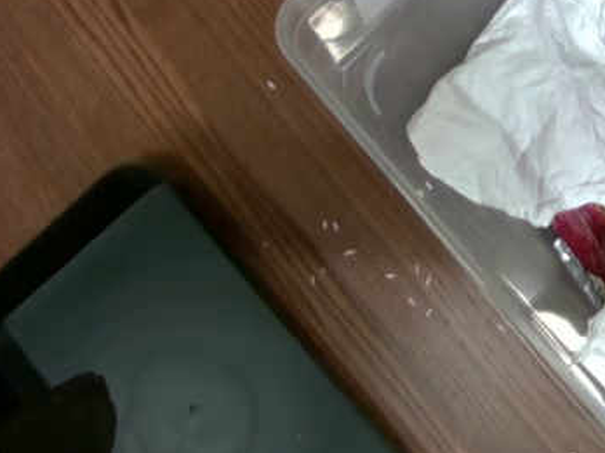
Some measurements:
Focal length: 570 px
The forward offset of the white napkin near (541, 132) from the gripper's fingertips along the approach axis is 221 millimeters.
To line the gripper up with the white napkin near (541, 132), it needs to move 83 millimeters right.
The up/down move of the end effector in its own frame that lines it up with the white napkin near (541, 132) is 26 millimeters down.
